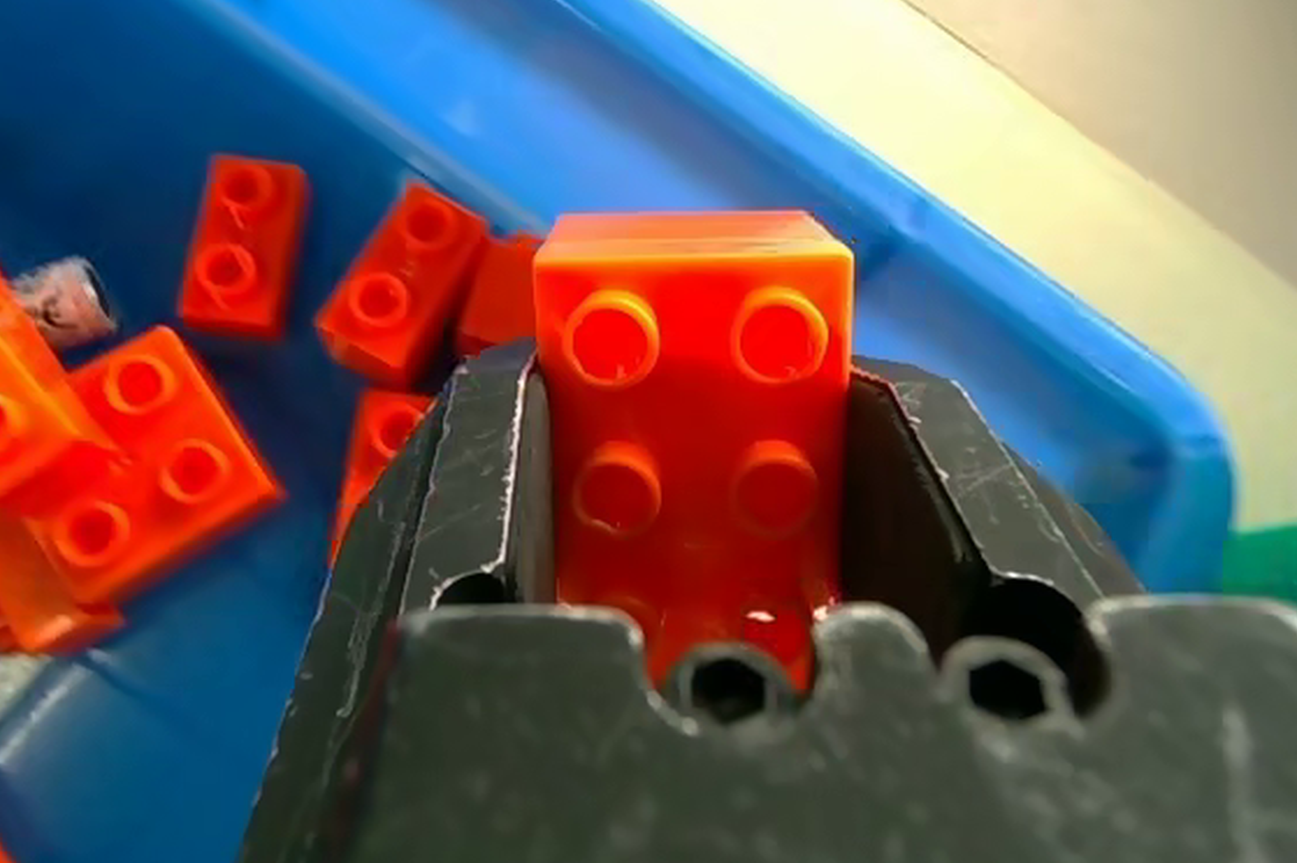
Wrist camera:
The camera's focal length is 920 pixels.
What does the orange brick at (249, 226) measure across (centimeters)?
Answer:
1.7 centimeters
